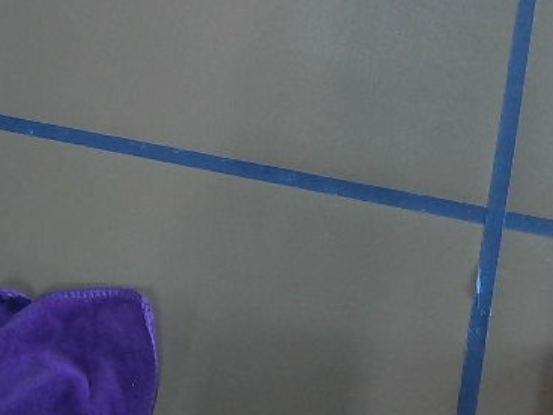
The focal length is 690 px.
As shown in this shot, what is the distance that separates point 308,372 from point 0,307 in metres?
0.18

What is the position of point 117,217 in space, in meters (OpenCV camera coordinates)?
(-0.096, 0.006, 0.420)

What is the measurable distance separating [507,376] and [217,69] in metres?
0.24

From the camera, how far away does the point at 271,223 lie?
41.0 centimetres

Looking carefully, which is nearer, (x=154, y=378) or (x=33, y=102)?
(x=154, y=378)

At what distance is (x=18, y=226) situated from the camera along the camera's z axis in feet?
1.39

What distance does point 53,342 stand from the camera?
1.330 feet

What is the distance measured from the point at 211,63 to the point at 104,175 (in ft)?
0.32

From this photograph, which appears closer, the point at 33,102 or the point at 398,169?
the point at 398,169

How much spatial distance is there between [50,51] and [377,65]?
0.21 metres

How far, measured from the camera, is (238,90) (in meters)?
0.42

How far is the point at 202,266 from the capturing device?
410 mm

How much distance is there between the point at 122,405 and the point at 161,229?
0.330 ft

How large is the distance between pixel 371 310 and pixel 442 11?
185 mm

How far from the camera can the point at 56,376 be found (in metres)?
0.39

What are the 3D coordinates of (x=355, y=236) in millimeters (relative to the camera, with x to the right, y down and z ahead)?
(45, 16, 405)

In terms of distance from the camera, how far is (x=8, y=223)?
1.394 feet

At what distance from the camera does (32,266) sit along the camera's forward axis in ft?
1.38

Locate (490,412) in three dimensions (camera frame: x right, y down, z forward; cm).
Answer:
(11.3, 10.8, 38.4)

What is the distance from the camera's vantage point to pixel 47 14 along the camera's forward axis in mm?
445
